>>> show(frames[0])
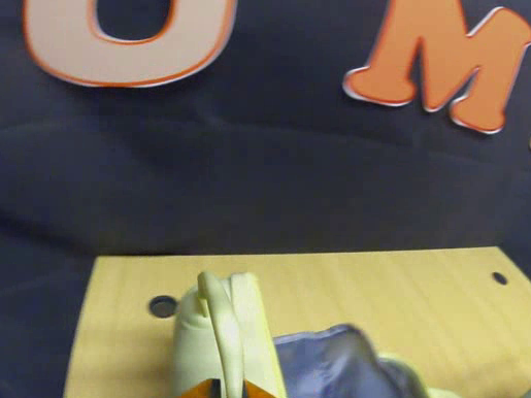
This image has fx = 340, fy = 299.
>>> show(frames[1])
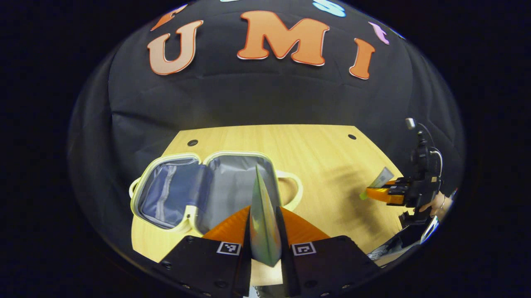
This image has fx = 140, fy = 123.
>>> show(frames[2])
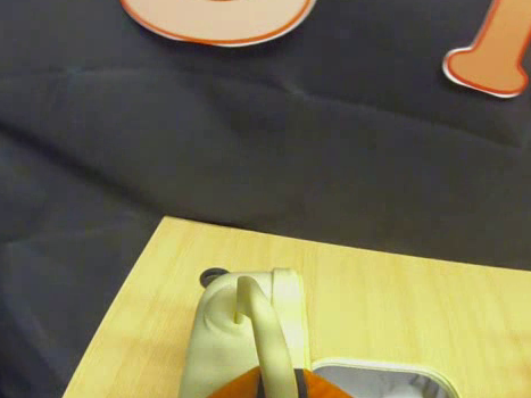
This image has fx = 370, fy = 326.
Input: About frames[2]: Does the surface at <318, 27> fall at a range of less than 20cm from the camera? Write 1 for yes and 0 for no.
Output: 0
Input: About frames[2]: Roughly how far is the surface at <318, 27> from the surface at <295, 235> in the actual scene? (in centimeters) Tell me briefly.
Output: Straight-line distance, the surface at <318, 27> to the surface at <295, 235>: 42.3cm.
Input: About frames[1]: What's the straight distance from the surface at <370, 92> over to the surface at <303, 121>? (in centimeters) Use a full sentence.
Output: The distance of the surface at <370, 92> from the surface at <303, 121> is about 51.9cm.
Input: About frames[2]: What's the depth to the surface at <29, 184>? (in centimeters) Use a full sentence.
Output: The z-distance from the camera to the surface at <29, 184> is 63.7cm.
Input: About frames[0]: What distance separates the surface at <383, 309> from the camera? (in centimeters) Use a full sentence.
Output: The estimated depth of the surface at <383, 309> from the camera is 48.0cm.
